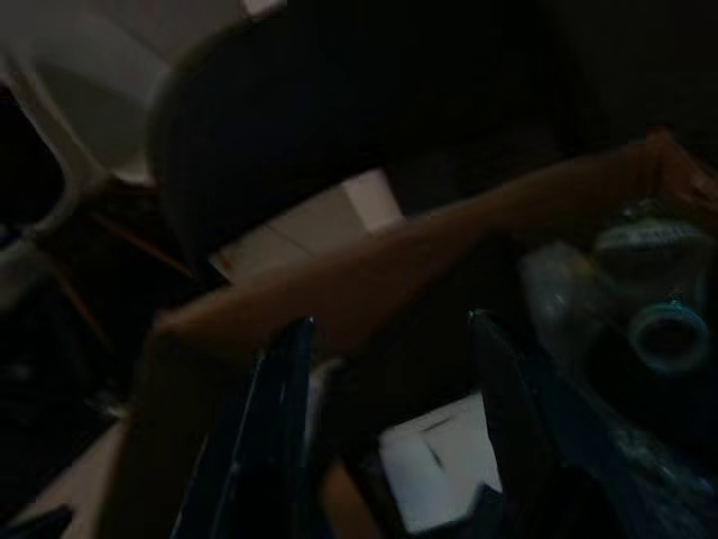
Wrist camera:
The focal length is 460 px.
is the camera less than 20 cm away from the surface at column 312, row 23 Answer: No.
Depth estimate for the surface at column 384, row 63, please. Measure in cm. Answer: 41.7 cm.
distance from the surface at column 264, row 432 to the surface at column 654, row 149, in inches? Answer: 13.2 in.
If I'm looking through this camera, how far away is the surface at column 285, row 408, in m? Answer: 0.074 m.
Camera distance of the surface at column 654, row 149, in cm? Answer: 30.6 cm.
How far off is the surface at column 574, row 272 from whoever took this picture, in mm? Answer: 283 mm.
